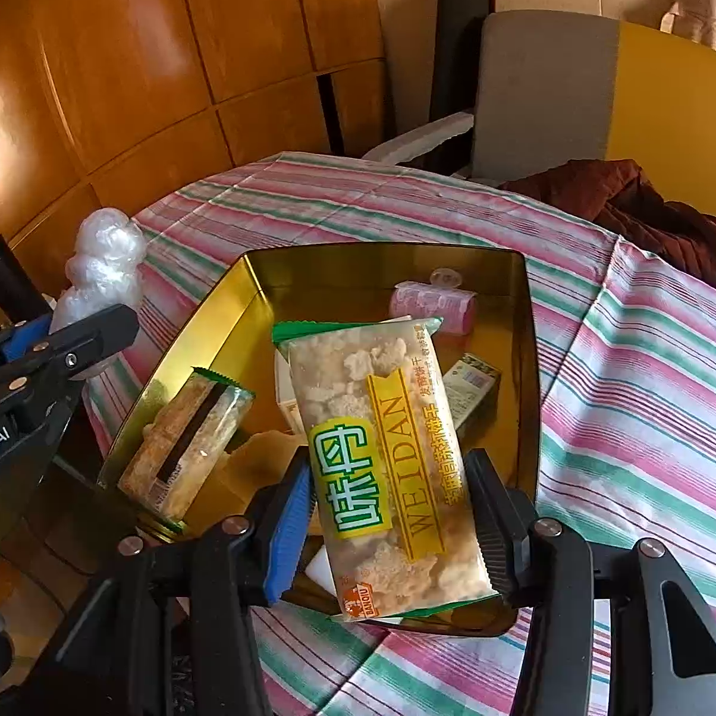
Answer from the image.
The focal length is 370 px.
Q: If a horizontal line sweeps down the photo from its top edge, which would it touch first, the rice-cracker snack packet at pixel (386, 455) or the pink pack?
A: the pink pack
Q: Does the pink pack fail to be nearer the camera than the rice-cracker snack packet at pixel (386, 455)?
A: yes
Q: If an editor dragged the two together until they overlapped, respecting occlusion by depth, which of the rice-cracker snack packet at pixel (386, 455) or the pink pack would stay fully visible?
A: the rice-cracker snack packet
